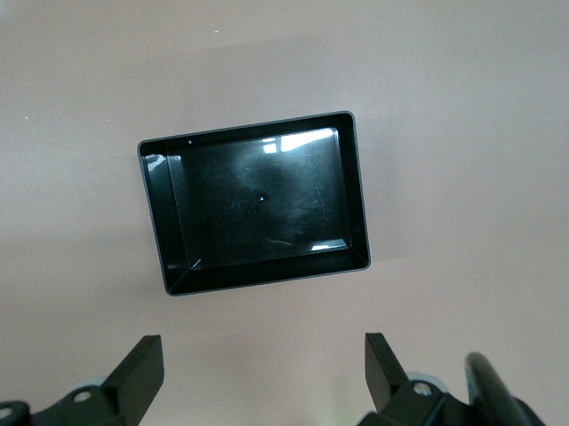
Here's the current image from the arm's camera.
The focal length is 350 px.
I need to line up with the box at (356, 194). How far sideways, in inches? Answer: 5.0 in right.
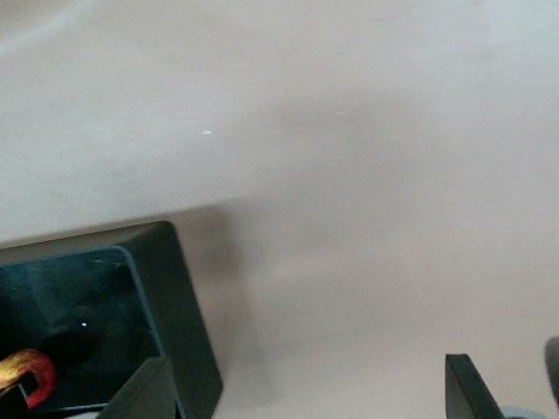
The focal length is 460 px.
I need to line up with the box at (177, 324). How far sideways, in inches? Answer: 5.9 in left.
